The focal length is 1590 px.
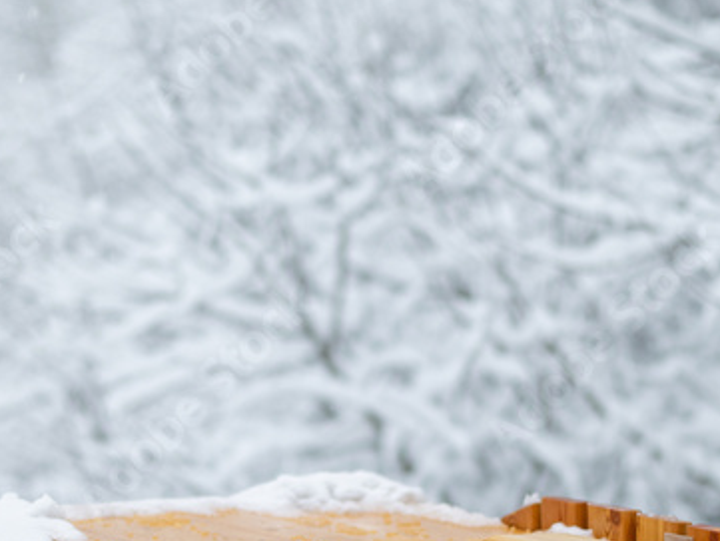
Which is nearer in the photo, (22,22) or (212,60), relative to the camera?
(212,60)

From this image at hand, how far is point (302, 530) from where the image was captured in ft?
10.3

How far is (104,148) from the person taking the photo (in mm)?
7695

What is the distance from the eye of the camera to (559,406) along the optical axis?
6.13 m

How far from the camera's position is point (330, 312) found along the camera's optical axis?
6.53 meters

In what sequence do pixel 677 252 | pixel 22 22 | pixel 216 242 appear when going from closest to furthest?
pixel 677 252 < pixel 216 242 < pixel 22 22

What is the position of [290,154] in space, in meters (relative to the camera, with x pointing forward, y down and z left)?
(6.82, -0.49, 0.29)

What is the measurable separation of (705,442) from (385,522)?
2808 millimetres

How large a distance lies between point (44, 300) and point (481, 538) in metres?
4.71

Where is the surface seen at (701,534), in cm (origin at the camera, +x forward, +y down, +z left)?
(259, 43, -56)

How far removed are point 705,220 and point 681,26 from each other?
797 millimetres

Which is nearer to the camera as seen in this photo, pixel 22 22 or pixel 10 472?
pixel 10 472

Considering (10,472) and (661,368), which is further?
(10,472)

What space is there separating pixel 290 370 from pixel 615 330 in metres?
1.34

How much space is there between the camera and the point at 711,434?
228 inches

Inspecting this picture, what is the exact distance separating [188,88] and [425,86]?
121 cm

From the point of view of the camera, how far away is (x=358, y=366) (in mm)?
6424

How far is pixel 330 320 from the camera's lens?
6531 millimetres

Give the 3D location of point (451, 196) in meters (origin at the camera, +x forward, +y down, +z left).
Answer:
(6.61, -0.30, -0.38)

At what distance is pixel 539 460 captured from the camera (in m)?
5.96

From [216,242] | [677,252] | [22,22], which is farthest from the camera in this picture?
[22,22]

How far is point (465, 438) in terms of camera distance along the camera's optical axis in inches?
233

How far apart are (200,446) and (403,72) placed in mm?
1826
